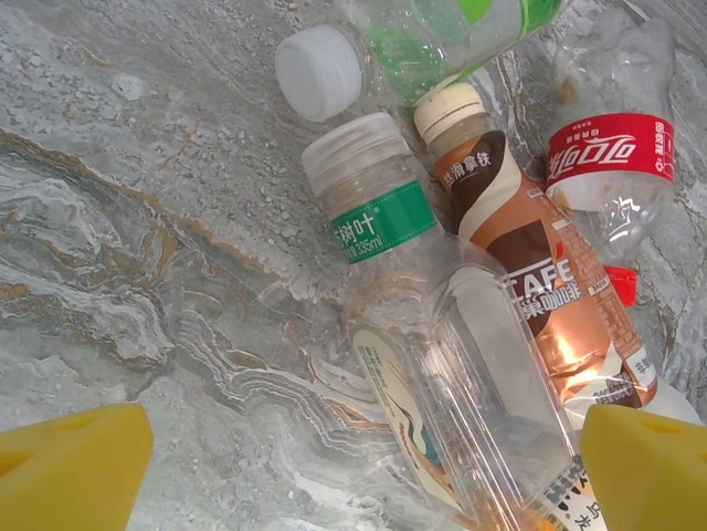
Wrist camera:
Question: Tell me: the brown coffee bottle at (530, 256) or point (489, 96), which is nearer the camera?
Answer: the brown coffee bottle at (530, 256)

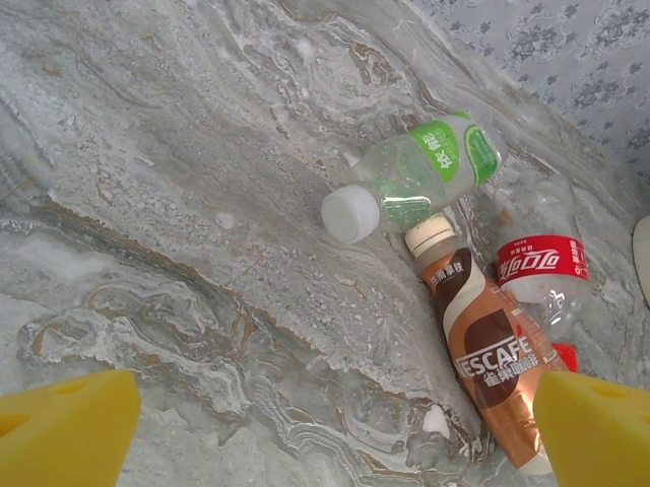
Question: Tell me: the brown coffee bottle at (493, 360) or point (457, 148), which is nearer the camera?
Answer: the brown coffee bottle at (493, 360)

